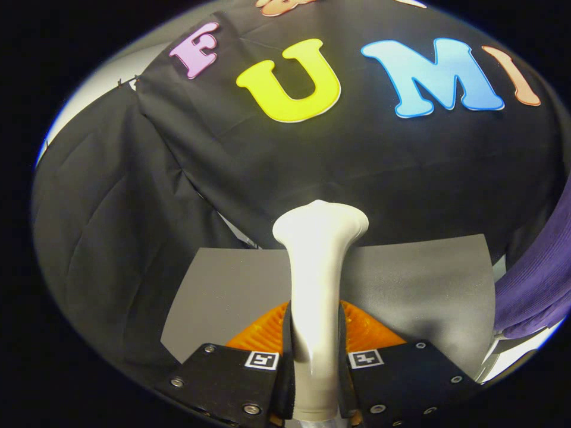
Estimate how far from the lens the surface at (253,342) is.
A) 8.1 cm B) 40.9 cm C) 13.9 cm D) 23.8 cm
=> A
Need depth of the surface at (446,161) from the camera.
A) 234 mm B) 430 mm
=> B
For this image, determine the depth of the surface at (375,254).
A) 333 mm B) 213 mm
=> B
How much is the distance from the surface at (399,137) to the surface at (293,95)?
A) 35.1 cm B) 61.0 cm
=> A
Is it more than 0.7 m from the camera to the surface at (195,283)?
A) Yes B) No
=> B
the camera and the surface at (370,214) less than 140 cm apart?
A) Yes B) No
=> A
